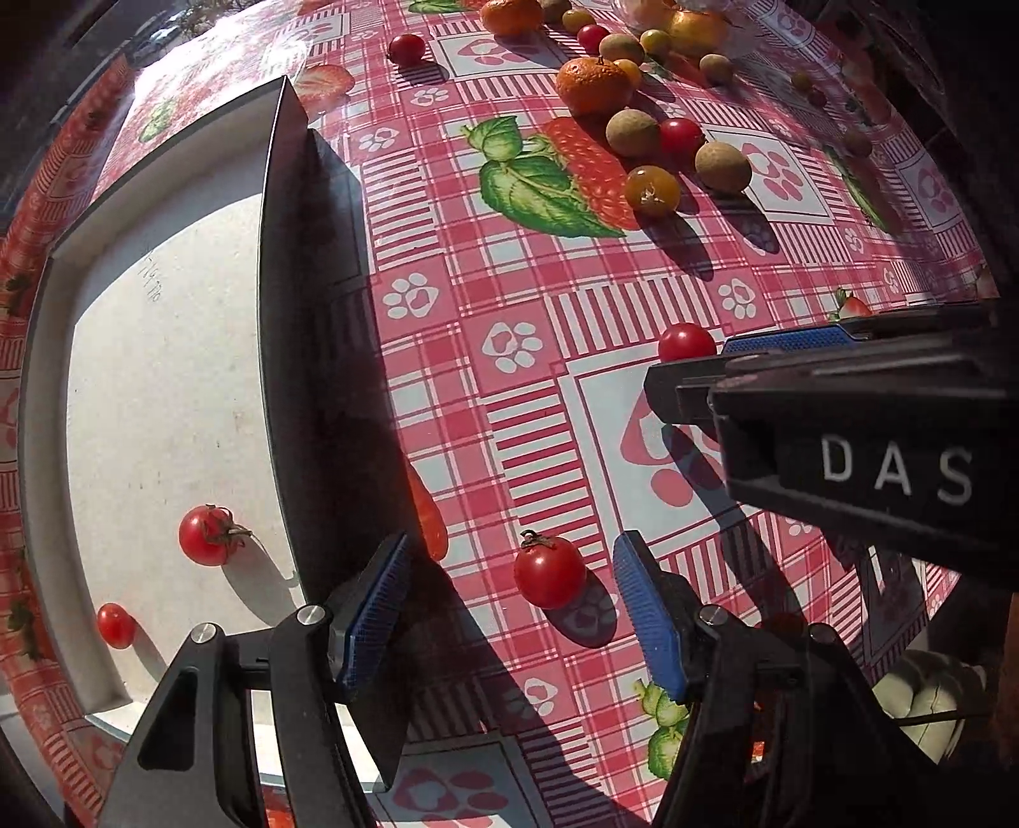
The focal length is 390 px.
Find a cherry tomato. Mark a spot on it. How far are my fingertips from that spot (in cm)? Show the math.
Where the fingertips would meet: at (512, 537), depth ≈ 13.1 cm
Cherry tomato: at (549, 573), depth ≈ 10.7 cm
Forward = object depth - fingertip depth = 10.7 - 13.1 = -2.4 cm
Right of the fingertips ≈ 1.1 cm
Down from the fingertips ≈ 0.5 cm
Straight-line distance = √(forward² + right² + down²) = √((-2.4)² + 1.1² + 0.5²) = 2.7 cm
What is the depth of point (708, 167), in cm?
12.8
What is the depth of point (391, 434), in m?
0.125
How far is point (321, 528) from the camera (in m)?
0.105
